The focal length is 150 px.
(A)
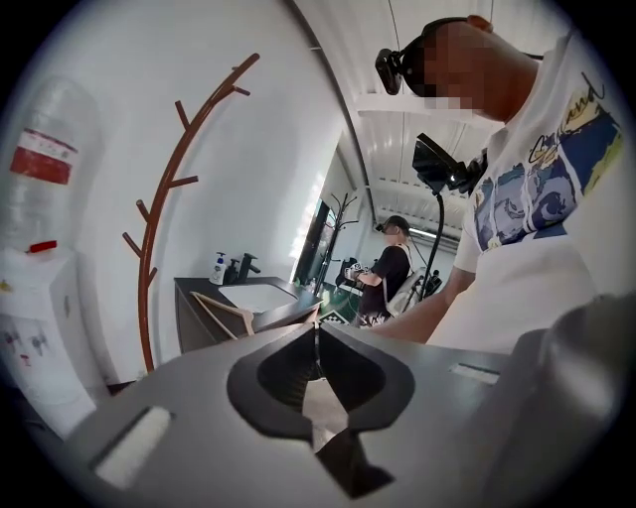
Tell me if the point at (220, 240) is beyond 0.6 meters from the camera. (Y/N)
Y
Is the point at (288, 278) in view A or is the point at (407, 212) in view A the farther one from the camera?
Between the point at (288, 278) in view A and the point at (407, 212) in view A, the more distant from the lens is the point at (407, 212) in view A.
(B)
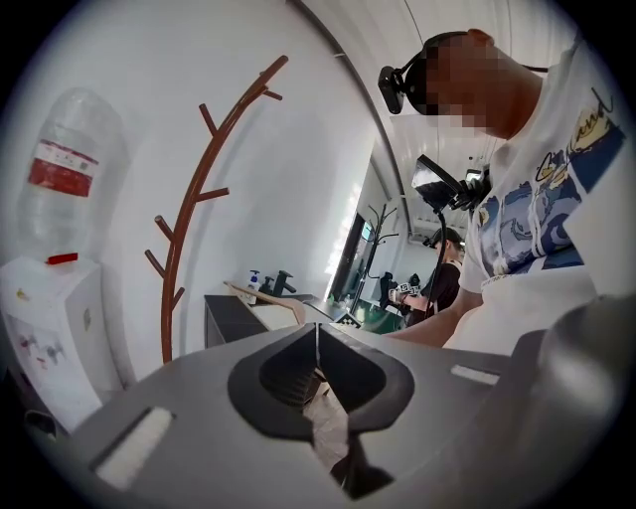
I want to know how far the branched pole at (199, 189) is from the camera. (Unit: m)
The camera sees the branched pole at (199, 189) at a depth of 0.29 meters.
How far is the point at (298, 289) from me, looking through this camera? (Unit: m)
The point at (298, 289) appears at a camera distance of 1.07 meters.
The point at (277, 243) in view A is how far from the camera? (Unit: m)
Along the camera's viewing axis, the point at (277, 243) in view A is 1.17 meters out.
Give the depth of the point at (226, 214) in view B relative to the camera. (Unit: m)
The distance between the lens and the point at (226, 214) in view B is 0.59 meters.
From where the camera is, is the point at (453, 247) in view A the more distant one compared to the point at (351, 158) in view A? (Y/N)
Y
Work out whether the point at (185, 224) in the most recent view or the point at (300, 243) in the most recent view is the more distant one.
Of the point at (185, 224) in the most recent view and the point at (300, 243) in the most recent view, the one sitting further away is the point at (300, 243) in the most recent view.
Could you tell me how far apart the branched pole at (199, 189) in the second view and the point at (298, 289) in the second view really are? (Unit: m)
Taking depth into account, the branched pole at (199, 189) in the second view and the point at (298, 289) in the second view are 0.89 meters apart.
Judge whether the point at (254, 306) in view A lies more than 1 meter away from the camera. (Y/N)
N
